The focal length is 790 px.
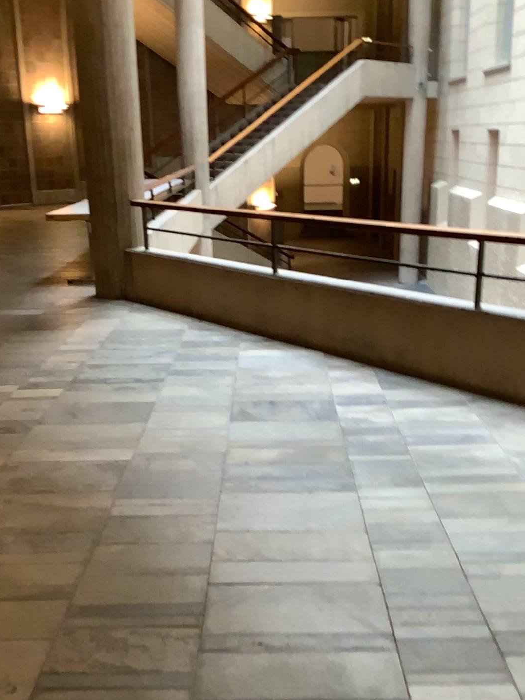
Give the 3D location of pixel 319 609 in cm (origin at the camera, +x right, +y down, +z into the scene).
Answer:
(19, 85, 257)

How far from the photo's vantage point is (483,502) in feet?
10.9

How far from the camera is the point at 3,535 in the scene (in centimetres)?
310

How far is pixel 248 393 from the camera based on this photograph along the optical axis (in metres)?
4.74

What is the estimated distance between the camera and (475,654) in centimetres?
233

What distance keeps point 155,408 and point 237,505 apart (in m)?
1.34

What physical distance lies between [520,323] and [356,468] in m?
1.45

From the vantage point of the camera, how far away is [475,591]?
2654 millimetres

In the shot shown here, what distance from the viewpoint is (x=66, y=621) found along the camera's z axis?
2518 millimetres

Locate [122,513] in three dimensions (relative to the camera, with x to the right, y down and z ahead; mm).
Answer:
(-585, 680, 3271)

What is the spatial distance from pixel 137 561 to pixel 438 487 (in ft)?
4.53

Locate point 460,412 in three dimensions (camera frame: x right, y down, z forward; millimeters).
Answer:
(1105, 349, 4380)

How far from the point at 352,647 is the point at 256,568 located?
0.55 m

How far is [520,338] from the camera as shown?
4427 millimetres

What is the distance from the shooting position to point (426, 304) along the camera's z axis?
487 cm

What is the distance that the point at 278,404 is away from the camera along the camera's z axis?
179 inches
